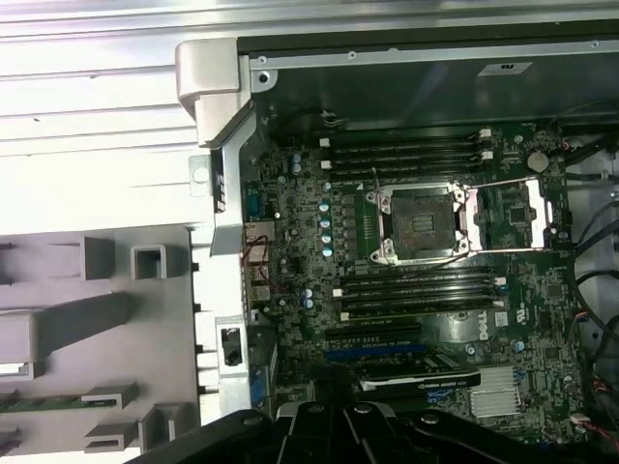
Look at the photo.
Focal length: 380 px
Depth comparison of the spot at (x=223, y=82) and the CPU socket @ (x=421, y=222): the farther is the CPU socket @ (x=421, y=222).
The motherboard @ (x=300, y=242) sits 35.6 centimetres from the camera.
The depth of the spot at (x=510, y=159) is 36.4 centimetres.
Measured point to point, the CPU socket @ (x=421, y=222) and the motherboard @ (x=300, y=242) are 11.4 centimetres apart.
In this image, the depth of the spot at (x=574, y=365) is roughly 35.7 centimetres.
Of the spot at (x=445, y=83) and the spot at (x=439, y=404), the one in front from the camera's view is the spot at (x=445, y=83).
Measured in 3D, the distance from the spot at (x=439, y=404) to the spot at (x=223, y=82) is 32.7 centimetres.
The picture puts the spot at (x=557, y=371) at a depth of 35.7 centimetres.
